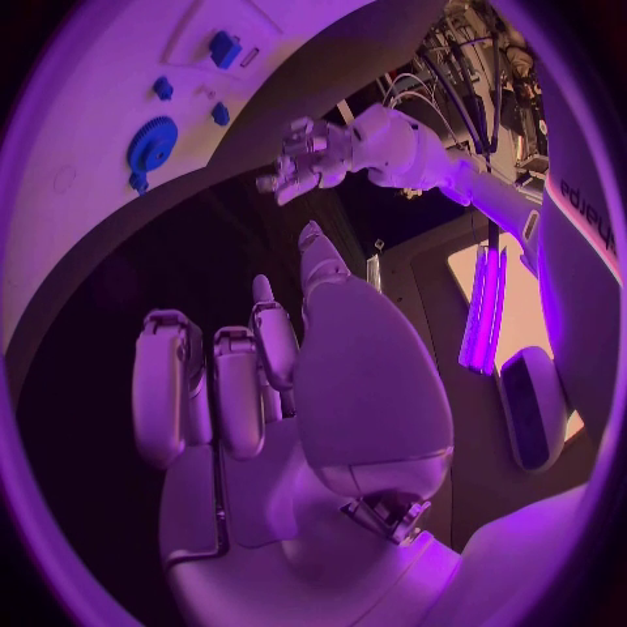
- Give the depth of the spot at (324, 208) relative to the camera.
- It's 73.6 in away.
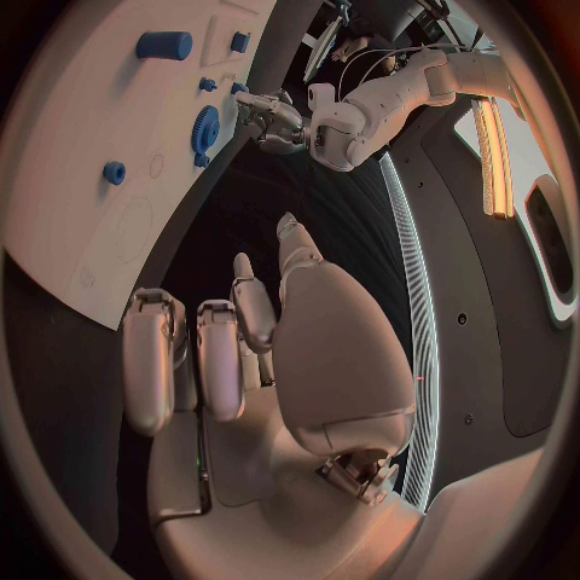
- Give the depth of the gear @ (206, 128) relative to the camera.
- It's 6.7 in away.
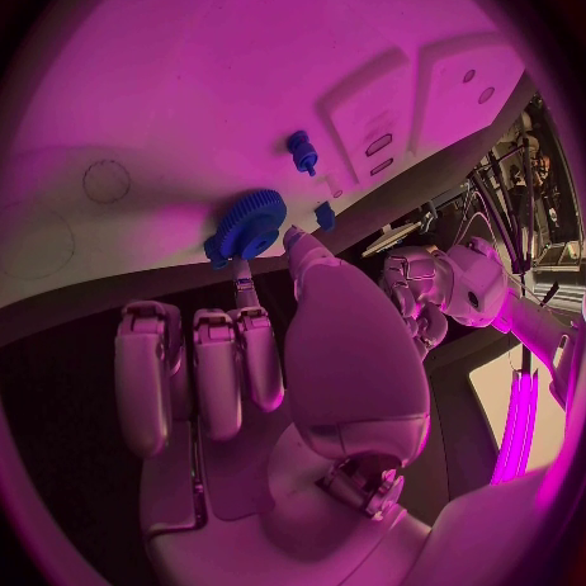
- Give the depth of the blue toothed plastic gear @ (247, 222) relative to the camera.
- It's 4.6 in away.
